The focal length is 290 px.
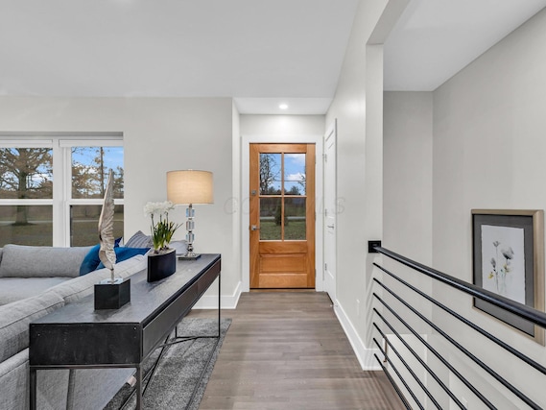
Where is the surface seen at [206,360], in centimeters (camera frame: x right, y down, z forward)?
(-48, 114, 215)

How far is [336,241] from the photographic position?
10.3 feet

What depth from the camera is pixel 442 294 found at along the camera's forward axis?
267cm

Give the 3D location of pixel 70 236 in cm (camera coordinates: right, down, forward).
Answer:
(-245, 38, 362)

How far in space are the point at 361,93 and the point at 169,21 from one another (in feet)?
5.19

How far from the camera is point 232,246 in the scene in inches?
128

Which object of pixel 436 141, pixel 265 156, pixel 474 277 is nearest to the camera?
pixel 474 277

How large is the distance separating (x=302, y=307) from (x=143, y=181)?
224 centimetres

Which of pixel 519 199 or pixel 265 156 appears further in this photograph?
pixel 265 156

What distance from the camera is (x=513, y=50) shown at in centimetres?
190

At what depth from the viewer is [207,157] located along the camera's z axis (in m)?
3.23

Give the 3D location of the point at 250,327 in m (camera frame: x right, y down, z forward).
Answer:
(-0.20, 1.15, 2.72)

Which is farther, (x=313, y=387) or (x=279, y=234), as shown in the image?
(x=279, y=234)

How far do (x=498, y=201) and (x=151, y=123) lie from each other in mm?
3348

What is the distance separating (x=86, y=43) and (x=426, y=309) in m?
3.98

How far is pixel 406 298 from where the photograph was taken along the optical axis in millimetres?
2835

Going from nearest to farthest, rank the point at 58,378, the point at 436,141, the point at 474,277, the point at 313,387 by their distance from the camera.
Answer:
the point at 58,378, the point at 313,387, the point at 474,277, the point at 436,141

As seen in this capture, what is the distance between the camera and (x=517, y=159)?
6.21 ft

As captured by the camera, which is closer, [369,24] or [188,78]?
[369,24]

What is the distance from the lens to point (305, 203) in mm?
3839

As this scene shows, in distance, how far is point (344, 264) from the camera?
8.83 ft

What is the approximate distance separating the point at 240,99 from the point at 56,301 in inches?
103

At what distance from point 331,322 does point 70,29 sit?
338 cm
